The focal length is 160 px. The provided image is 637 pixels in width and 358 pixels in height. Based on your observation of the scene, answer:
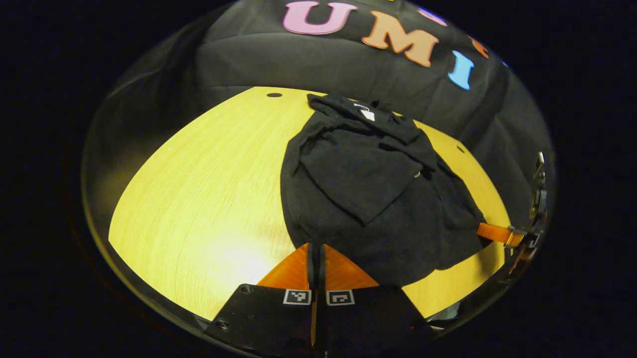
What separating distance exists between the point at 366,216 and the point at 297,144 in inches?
6.23

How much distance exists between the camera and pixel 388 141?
0.895 feet

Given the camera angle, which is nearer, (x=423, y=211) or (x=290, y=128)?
(x=423, y=211)

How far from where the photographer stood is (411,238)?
0.558 ft

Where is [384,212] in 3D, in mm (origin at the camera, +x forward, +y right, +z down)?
(192, 88, 48)

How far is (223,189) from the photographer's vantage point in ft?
0.587

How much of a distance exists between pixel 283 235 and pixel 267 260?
0.036 metres

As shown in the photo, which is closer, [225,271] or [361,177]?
[225,271]

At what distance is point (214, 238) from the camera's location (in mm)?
132

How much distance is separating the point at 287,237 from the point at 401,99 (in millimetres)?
766

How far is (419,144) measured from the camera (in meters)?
0.282

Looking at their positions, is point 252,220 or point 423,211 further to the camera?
point 423,211

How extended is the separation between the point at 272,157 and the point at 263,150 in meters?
0.027

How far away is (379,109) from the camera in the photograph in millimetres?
454

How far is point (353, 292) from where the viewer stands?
62 mm

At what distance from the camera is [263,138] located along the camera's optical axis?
0.268 metres

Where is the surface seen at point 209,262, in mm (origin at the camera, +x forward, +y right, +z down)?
(112, -112, 95)

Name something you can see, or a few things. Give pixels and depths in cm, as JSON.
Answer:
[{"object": "yellow wooden table", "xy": [198, 199], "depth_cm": 15.9}, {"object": "black garment", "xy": [368, 199], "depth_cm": 19.8}]
